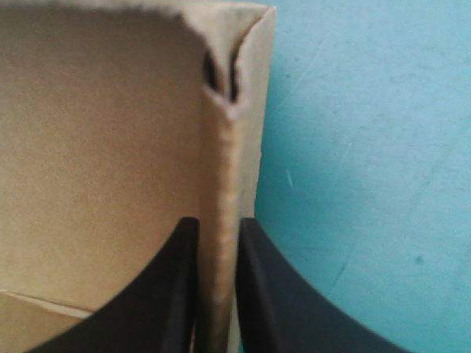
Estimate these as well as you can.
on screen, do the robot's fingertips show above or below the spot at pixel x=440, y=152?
below
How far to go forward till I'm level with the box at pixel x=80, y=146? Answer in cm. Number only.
7
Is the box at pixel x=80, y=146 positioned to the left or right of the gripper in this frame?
left
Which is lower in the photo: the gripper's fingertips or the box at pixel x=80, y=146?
the gripper's fingertips
